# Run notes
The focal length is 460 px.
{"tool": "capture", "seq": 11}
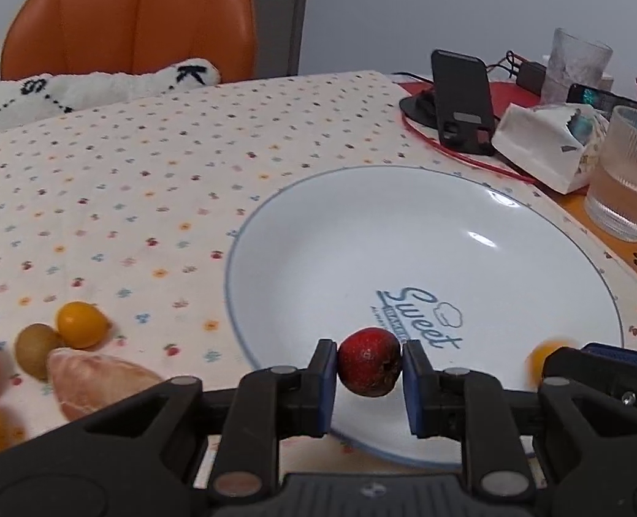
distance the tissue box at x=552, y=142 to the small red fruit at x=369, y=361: 0.305m.
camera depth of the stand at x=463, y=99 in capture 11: 0.421m.
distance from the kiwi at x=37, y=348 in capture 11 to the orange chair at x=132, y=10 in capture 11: 0.696m.
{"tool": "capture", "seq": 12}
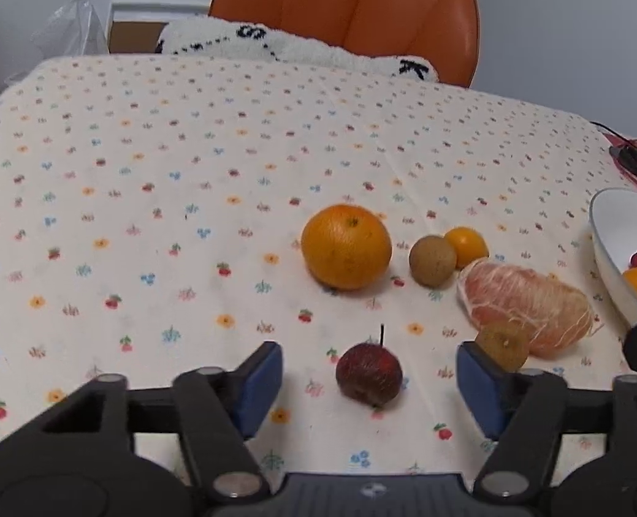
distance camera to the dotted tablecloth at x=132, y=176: 0.262m.
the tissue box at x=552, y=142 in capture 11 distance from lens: 0.350m.
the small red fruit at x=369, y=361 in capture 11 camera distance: 0.147m.
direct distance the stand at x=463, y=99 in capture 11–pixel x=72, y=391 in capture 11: 0.414m.
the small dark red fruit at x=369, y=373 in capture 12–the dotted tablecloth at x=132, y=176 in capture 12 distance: 0.189m.
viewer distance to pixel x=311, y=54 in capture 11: 1.676m.
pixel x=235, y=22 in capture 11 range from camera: 0.617m.
